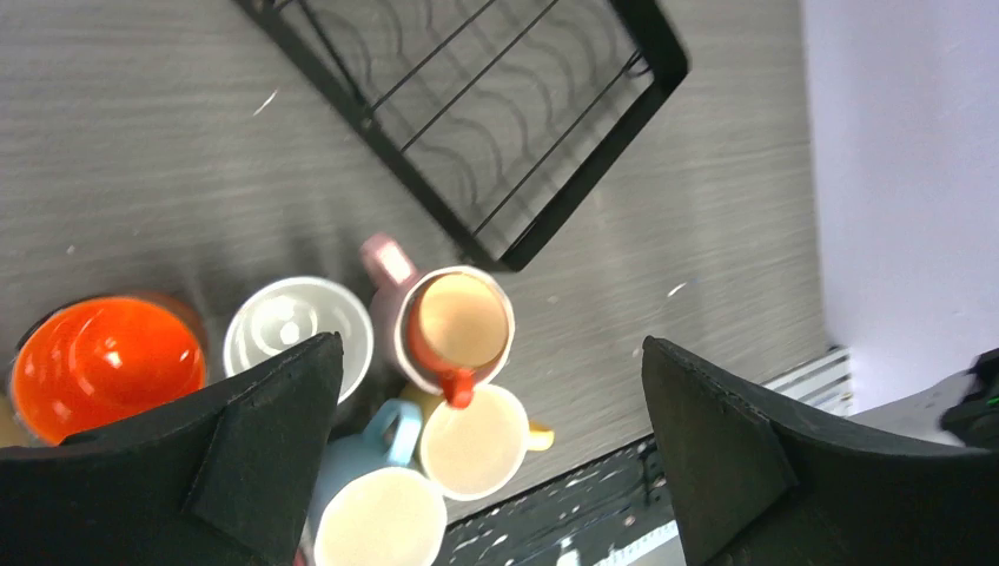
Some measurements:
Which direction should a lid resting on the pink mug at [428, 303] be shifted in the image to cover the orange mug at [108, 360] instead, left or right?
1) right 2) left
2
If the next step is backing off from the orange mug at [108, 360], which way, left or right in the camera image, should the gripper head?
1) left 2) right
2
